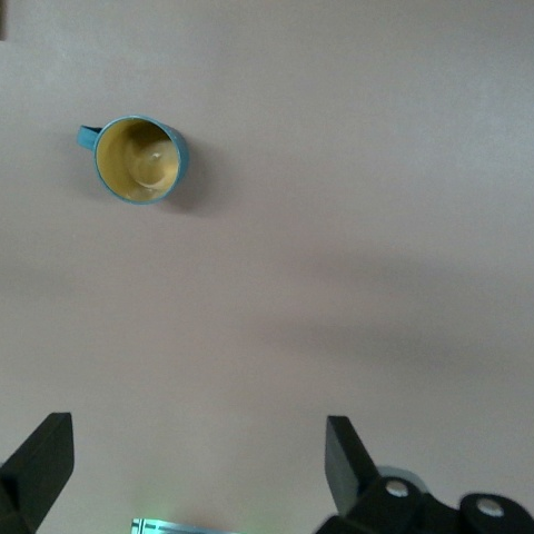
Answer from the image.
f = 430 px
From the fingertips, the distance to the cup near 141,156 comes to 0.388 metres.
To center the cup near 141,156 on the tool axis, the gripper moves 0.089 metres left and 0.149 metres up.
